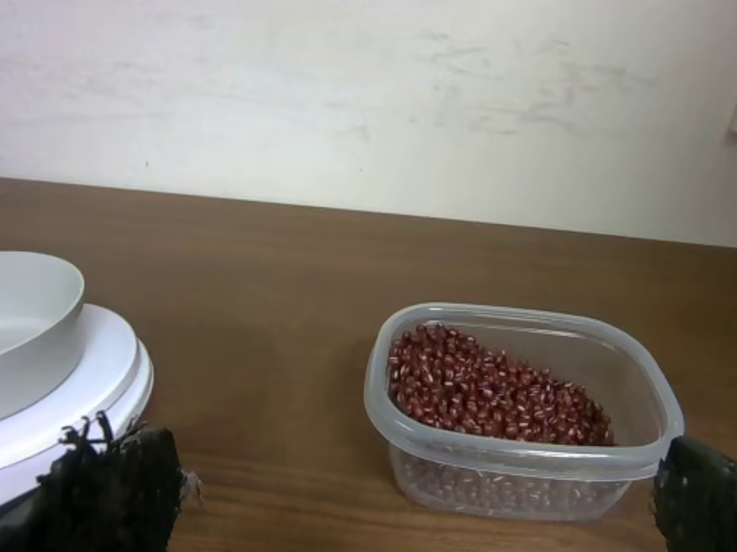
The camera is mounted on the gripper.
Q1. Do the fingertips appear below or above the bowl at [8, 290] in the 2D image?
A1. Below

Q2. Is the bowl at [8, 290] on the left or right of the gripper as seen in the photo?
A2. Left

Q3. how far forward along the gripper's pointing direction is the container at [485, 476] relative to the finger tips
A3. ~108 mm

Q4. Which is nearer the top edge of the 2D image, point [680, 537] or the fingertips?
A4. The fingertips

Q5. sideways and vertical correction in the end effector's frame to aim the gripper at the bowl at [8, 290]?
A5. Left 260 mm and down 65 mm

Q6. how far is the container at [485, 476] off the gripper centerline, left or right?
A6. Right 29 mm

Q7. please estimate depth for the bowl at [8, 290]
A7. ~305 mm

